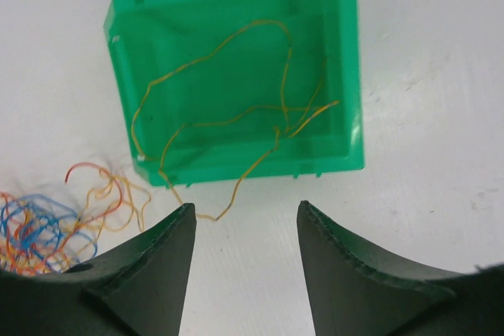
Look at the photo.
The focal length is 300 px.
How far back from the lens is the green plastic bin at (164, 33) in centimetres? A rough figure will do.

25 centimeters

In which lateral direction, left or right, does the green plastic bin at (164, 33) sit relative to the gripper?

Left

